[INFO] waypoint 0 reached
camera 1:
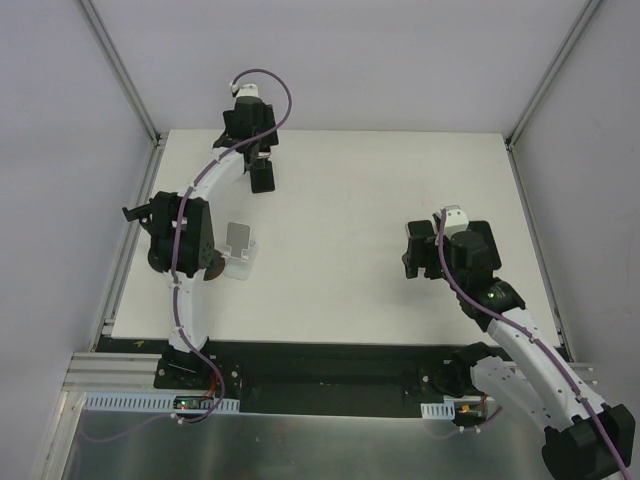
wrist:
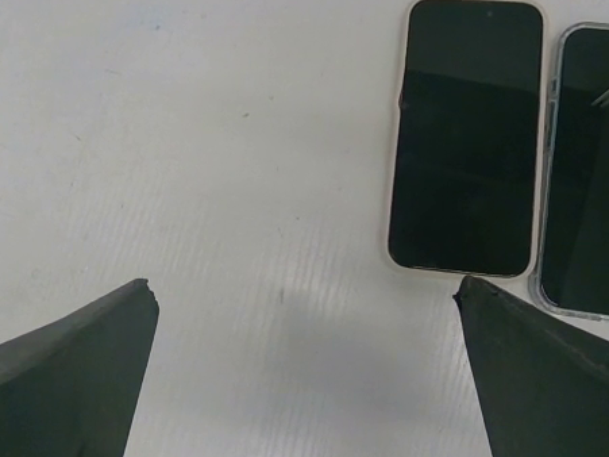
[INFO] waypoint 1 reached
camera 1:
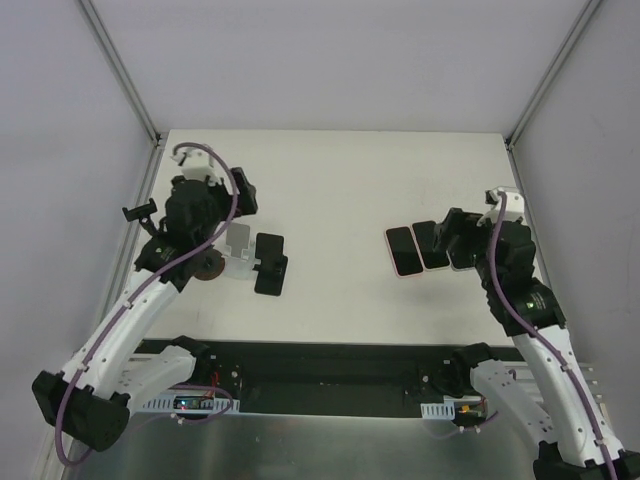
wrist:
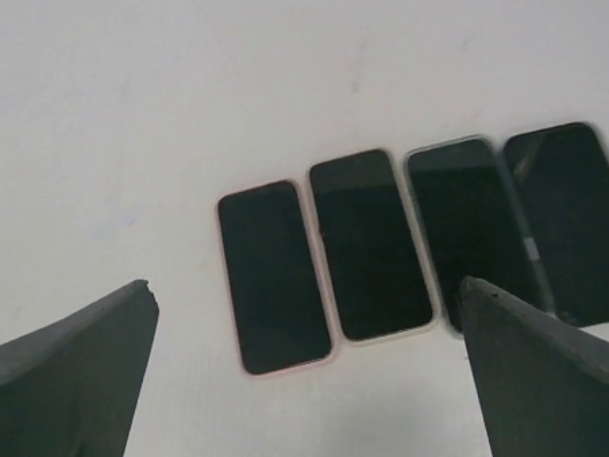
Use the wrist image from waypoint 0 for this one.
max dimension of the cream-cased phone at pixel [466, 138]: 146 mm
